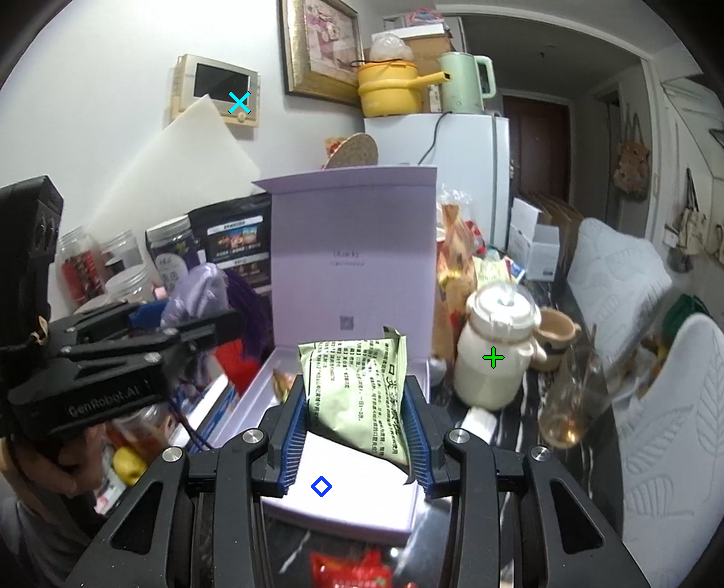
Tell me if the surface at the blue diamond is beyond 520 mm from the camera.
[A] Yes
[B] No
B
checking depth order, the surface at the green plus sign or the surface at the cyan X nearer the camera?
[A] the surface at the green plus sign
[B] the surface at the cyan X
A
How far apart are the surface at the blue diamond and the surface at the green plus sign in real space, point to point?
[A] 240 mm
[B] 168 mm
A
